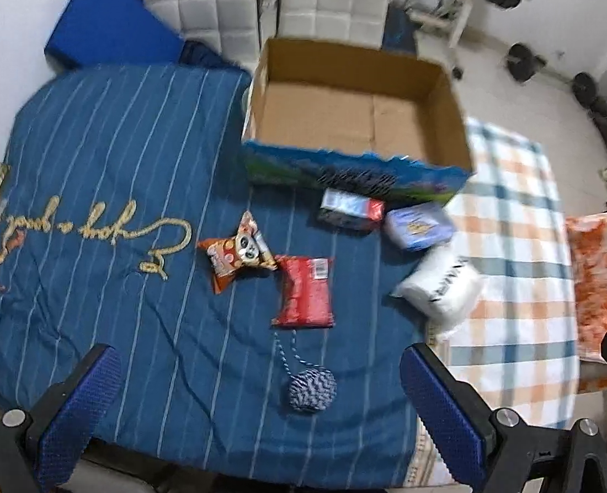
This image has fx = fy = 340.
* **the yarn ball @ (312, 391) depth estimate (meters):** 0.376
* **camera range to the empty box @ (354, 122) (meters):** 0.578
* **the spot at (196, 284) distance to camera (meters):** 0.448
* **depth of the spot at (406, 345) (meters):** 0.452
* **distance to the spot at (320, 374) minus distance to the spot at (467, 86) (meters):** -1.347
